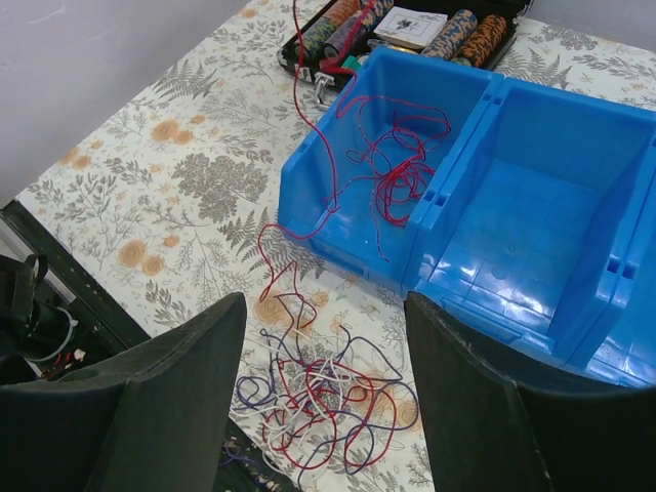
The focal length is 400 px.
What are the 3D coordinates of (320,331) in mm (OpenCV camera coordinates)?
(-9, 88, 437)

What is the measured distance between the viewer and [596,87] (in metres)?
0.531

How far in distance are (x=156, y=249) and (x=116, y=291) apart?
7.1 centimetres

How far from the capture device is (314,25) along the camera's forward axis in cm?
62.6

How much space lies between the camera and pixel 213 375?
108 mm

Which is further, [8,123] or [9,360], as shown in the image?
[8,123]

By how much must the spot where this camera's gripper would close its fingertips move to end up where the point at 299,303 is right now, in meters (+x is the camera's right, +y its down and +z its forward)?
(-0.031, 0.041, 0.307)

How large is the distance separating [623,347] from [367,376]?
0.799ft

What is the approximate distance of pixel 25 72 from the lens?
59.8 centimetres

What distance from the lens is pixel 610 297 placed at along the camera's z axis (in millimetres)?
295

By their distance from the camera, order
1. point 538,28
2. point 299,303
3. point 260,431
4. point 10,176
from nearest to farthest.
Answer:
point 260,431 < point 299,303 < point 538,28 < point 10,176

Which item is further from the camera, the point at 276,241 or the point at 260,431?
the point at 276,241

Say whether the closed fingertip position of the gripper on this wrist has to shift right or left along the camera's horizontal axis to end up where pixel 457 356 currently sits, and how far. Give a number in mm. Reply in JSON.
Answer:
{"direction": "right", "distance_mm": 30}

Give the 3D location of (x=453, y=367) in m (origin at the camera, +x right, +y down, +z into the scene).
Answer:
(0.029, 0.027, 0.093)

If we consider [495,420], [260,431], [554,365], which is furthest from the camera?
[260,431]

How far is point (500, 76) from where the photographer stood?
0.414 m

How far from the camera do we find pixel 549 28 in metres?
0.598

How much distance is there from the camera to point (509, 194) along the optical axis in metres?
0.473

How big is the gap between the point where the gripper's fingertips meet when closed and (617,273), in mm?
269

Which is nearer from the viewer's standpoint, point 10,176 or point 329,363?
point 329,363

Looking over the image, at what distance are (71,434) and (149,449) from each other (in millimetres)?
22

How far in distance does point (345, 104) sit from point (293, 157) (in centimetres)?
9.3

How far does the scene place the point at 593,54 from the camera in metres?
0.559

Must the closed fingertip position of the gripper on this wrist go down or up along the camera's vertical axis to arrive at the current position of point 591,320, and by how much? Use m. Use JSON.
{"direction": "down", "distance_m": 0.034}

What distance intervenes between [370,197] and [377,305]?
14.2 centimetres

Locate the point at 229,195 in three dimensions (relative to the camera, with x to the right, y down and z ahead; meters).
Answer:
(-0.135, -0.075, 0.549)

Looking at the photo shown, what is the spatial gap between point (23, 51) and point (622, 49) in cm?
85.7
